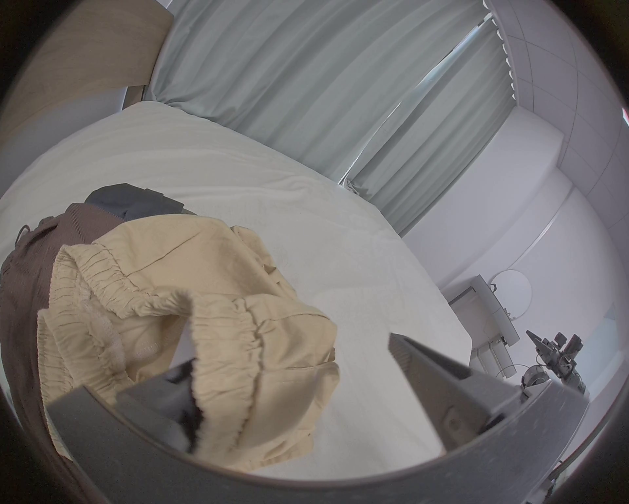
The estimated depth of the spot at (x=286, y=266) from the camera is 0.32 metres.
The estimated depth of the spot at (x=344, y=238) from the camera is 0.58 metres.
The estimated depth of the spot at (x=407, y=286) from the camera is 0.64 metres.
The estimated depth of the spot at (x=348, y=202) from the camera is 1.02 metres.
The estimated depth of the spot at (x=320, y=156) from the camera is 1.12 metres.
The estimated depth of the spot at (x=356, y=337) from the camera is 0.30 metres.
